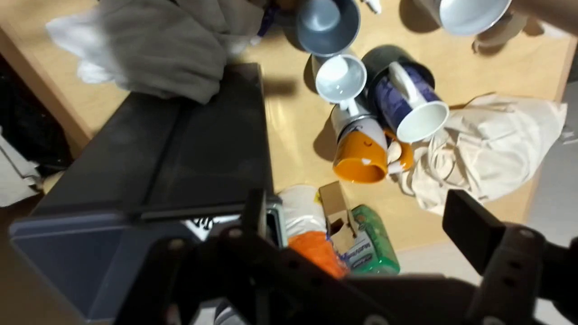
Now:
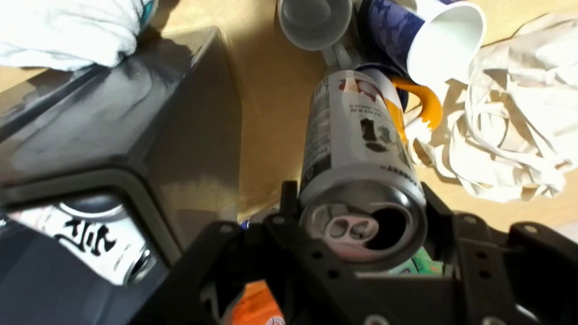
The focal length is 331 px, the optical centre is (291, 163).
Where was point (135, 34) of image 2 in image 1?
[220, 80]
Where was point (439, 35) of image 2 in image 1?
[419, 114]
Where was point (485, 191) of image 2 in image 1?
[432, 207]
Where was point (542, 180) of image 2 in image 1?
hidden
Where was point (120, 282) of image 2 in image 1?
hidden
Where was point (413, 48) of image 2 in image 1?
[402, 123]
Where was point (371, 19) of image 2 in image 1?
[377, 89]
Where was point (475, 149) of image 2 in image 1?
[430, 178]
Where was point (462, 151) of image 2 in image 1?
[421, 179]
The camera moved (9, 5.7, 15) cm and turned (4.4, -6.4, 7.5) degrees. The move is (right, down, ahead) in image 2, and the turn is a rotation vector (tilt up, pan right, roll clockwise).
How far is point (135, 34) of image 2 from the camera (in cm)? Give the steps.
In image 1: (220, 80)
Lens distortion: small
Corrected for the turn = (220, 80) rotated by (-4.4, 6.4, -7.5) degrees = (250, 115)
Parallax in x = 250 - 135 = 115 px
Pixels from centre = 250 - 291 = -41 px
Depth = (focal length * move right - pixels from centre * move ahead) / parallax = (331 * 9 - (-41) * 15) / 115 = (2979 - (-615)) / 115 = 3594 / 115 = 31.3 cm
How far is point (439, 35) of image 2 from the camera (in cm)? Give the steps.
In image 1: (419, 114)
Lens distortion: small
Corrected for the turn = (419, 114) rotated by (-4.4, 6.4, -7.5) degrees = (456, 119)
Parallax in y = 119 - 35 = 84 px
Pixels from centre = 119 - 163 = -44 px
Depth = (focal length * move down - pixels from centre * move ahead) / parallax = (331 * 5.7 - (-44) * 15) / 84 = (1886.7 - (-660)) / 84 = 2546.7 / 84 = 30.3 cm
